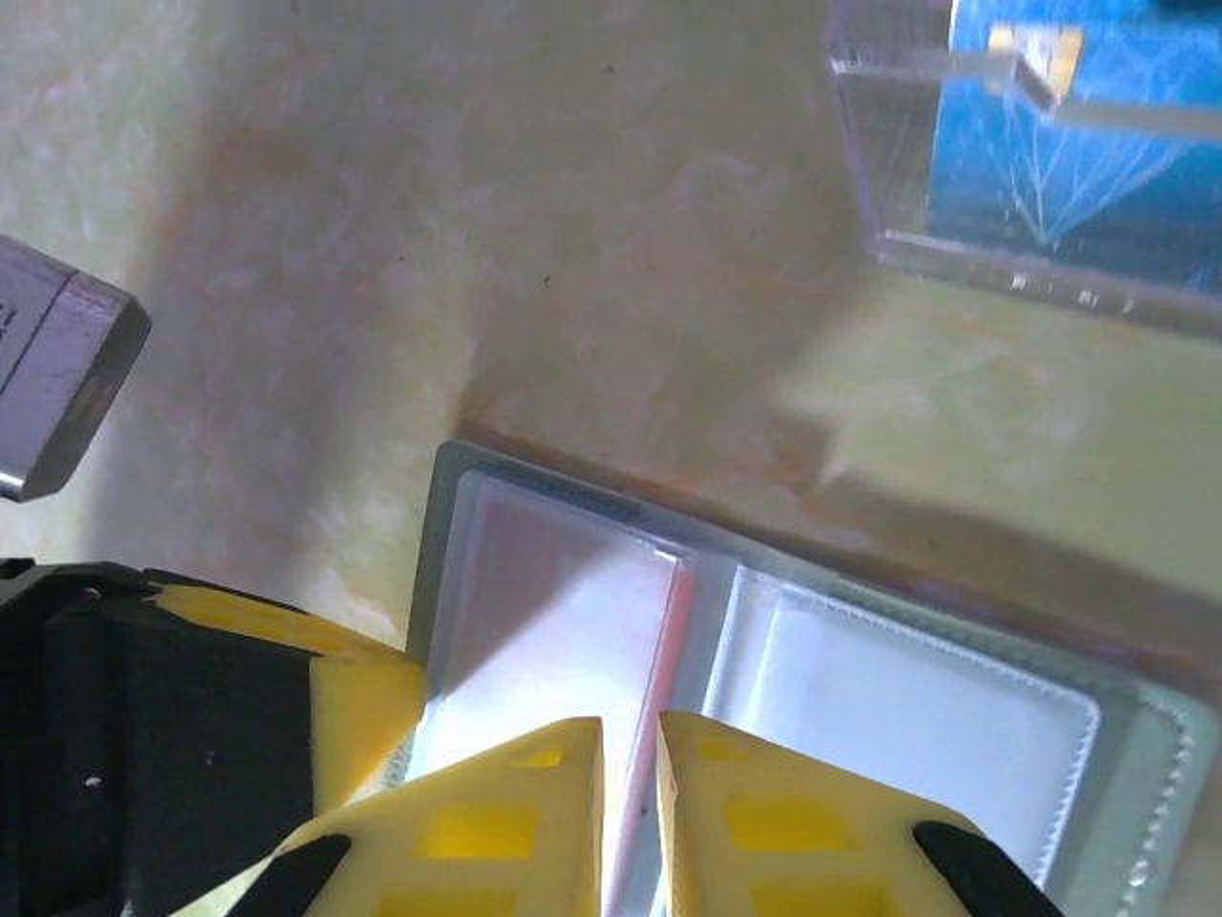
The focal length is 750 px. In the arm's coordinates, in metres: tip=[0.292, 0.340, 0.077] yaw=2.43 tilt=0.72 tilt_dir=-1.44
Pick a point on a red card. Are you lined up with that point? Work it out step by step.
Red card: pixel (665, 661)
Where the gripper would land if it went straight down: (787, 658)
Offset right in the picture ≈ -0.025 m
Offset up in the picture ≈ -0.003 m
Picture right, in the arm's axes = (cos(yaw), sin(yaw)) = (cos(2.43), sin(2.43)) = (-0.757, 0.653)
Picture up, in the arm's axes = (-sin(yaw), cos(yaw)) = (-0.653, -0.757)
Move = offset right * picture right + offset up * picture up = -0.025 * (-0.757, 0.653) + (-0.003) * (-0.653, -0.757) = (0.021, -0.014) m
Target = tip + move = (0.292, 0.340) + (0.021, -0.014) = (0.313, 0.326) m
Length of the move = sqrt(0.021^2 + (-0.014)^2) = 0.025 m
Lined up (within 0.02 m)? 0.025 >= 0.02, so no
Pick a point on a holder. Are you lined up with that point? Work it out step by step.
Holder: pixel (917, 726)
Where the gripper would land if it went straight down: (787, 658)
Offset right in the picture ≈ 0.023 m
Offset up in the picture ≈ -0.009 m
Picture right, in the arm's axes = (cos(yaw), sin(yaw)) = (cos(2.43), sin(2.43)) = (-0.757, 0.653)
Picture up, in the arm's axes = (-sin(yaw), cos(yaw)) = (-0.653, -0.757)
Move = offset right * picture right + offset up * picture up = 0.023 * (-0.757, 0.653) + (-0.009) * (-0.653, -0.757) = (-0.012, 0.022) m
Target = tip + move = (0.292, 0.340) + (-0.012, 0.022) = (0.280, 0.362) m
Length of the move = sqrt((-0.012)^2 + 0.022^2) = 0.025 m
Lined up (within 0.02 m)? 0.025 >= 0.02, so no
